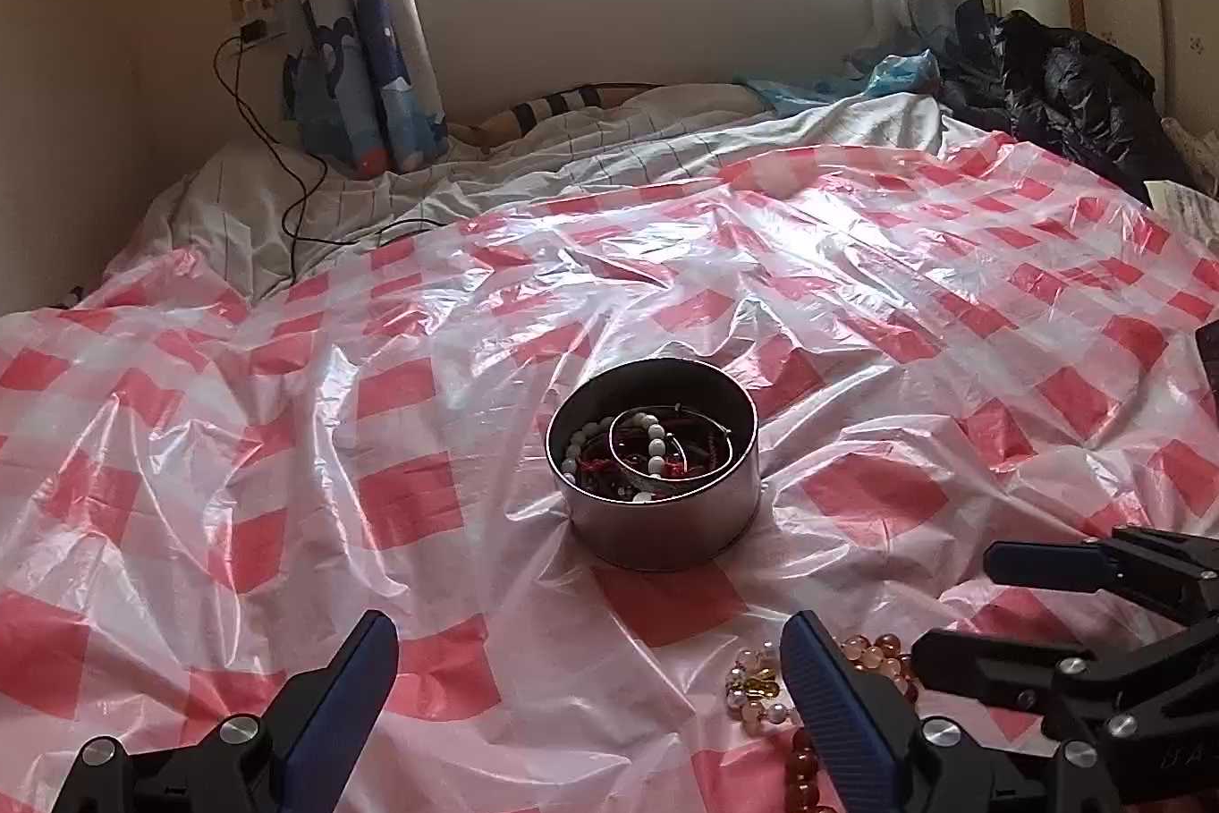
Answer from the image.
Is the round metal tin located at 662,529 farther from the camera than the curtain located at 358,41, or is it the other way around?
the curtain
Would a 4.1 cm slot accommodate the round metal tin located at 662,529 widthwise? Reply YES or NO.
NO
